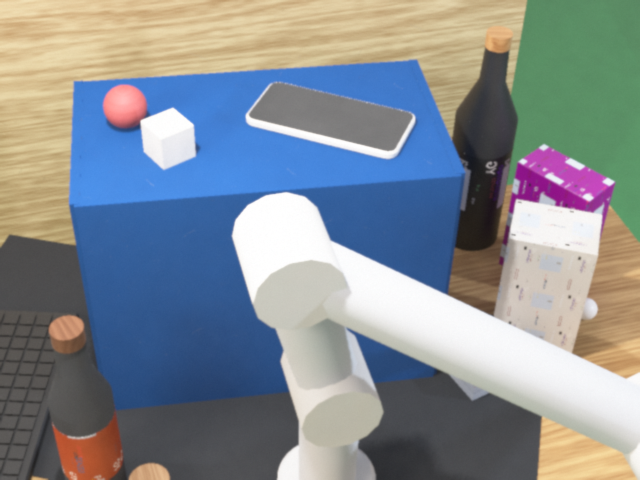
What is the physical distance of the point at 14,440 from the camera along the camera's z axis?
1080 millimetres

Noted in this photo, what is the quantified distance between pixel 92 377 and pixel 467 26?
897 mm

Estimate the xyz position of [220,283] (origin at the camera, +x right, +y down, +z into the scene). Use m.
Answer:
(-0.100, 0.044, 1.034)

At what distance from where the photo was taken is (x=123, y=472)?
104.3 cm

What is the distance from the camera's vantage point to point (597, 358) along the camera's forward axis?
1.211 meters

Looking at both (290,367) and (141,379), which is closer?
(290,367)

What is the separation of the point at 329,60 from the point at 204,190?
2.102 feet

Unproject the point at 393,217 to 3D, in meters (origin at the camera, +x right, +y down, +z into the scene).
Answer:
(0.072, -0.022, 1.012)

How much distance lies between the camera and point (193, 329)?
1071 mm

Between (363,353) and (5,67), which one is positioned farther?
(5,67)

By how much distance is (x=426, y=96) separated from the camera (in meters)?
1.092

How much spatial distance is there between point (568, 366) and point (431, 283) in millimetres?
261

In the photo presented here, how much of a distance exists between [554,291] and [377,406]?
320mm

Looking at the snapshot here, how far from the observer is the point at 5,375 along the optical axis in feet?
3.763

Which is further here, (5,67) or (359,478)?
(5,67)

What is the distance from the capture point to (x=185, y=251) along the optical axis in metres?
0.999

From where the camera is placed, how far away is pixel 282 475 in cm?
103.3
